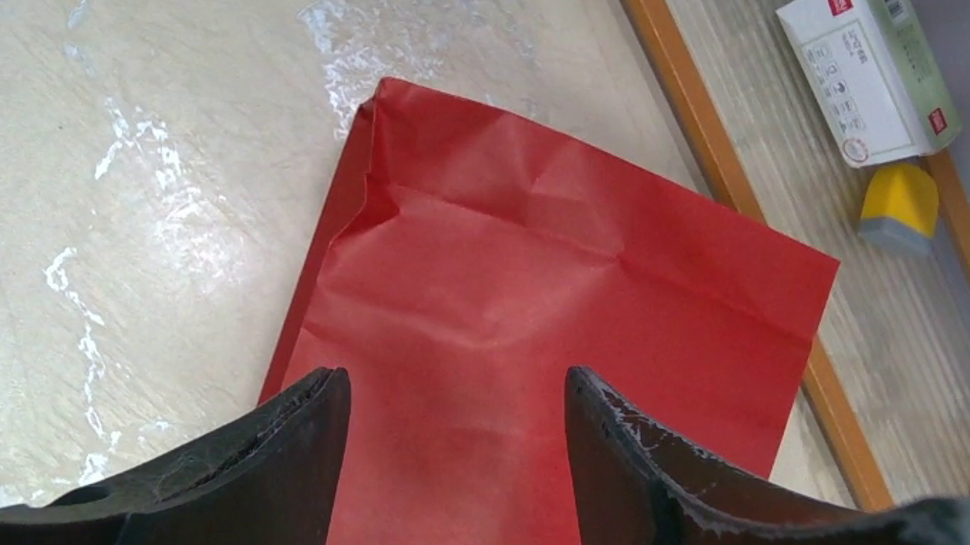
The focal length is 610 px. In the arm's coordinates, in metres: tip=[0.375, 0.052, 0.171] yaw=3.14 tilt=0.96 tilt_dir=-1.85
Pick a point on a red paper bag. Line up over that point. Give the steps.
Red paper bag: at (513, 261)
Spot straight below the gripper: (379, 356)
Offset right in the image ≈ 0.051 m
Offset up in the image ≈ 0.037 m
Image right, in the arm's axes = (cos(yaw), sin(yaw)) = (cos(3.14), sin(3.14)) = (-1.000, 0.002)
Image up, in the arm's axes = (-sin(yaw), cos(yaw)) = (-0.002, -1.000)
Move = offset right · image right + offset up · image up = 0.051 · (-1.000, 0.002) + 0.037 · (-0.002, -1.000) = (-0.051, -0.037) m
Target = tip + move = (0.375, 0.052) + (-0.051, -0.037) = (0.324, 0.015) m
Distance to move = √((-0.051)² + (-0.037)²) = 0.063 m
Lined up before moving (within 0.02 m)? 0.063 ≥ 0.02, so no
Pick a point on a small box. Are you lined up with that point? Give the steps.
Small box: at (851, 24)
Spot straight below the gripper: (379, 356)
Offset right in the image ≈ 0.259 m
Offset up in the image ≈ 0.177 m
Image right, in the arm's axes = (cos(yaw), sin(yaw)) = (cos(3.14), sin(3.14)) = (-1.000, 0.002)
Image up, in the arm's axes = (-sin(yaw), cos(yaw)) = (-0.002, -1.000)
Move = offset right · image right + offset up · image up = 0.259 · (-1.000, 0.002) + 0.177 · (-0.002, -1.000) = (-0.259, -0.176) m
Target = tip + move = (0.375, 0.052) + (-0.259, -0.176) = (0.116, -0.124) m
Distance to move = √((-0.259)² + (-0.176)²) = 0.313 m
Lined up (within 0.02 m)? 0.313 ≥ 0.02, so no
